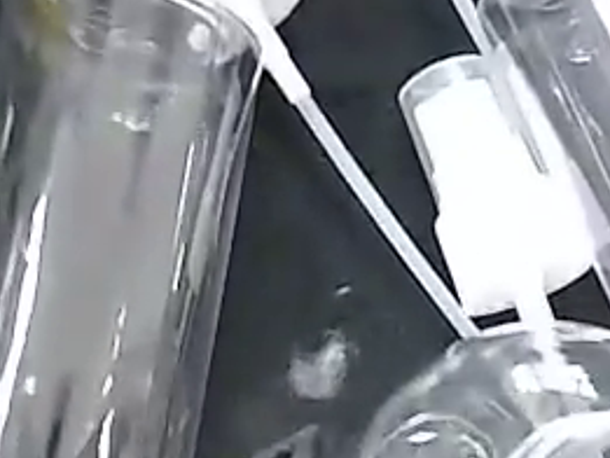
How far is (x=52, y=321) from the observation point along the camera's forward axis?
0.159 meters

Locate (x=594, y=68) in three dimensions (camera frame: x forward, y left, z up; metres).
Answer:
(0.170, -0.047, 0.026)

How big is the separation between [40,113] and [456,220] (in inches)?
2.67

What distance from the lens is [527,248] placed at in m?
0.177

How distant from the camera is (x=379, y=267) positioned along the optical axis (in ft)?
0.620

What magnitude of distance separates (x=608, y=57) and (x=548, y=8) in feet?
0.045

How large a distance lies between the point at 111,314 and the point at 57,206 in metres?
0.018

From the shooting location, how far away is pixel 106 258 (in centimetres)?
16.1

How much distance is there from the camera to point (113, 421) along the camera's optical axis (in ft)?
0.519

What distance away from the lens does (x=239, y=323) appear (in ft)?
0.616

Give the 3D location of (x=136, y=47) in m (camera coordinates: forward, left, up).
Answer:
(0.167, 0.025, 0.027)

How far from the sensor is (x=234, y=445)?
7.20 inches

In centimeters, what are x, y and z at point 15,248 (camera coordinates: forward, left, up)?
(16.2, 4.2, -0.3)

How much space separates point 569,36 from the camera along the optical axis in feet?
0.566

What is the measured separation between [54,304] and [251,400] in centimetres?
4.1

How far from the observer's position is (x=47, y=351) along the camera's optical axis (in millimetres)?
158
